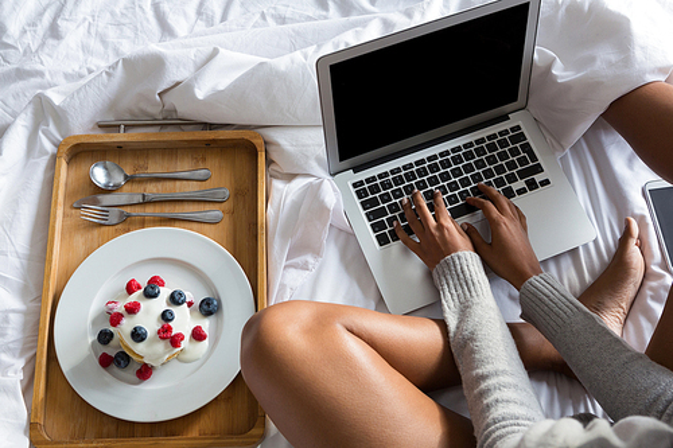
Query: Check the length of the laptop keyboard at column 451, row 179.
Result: around 10.4 inches
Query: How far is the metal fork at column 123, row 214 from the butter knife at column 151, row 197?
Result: around 1.8 inches
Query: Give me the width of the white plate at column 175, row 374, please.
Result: around 10.9 inches
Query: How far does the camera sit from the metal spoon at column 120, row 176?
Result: around 40.2 inches
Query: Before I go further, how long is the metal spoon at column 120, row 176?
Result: around 6.8 inches
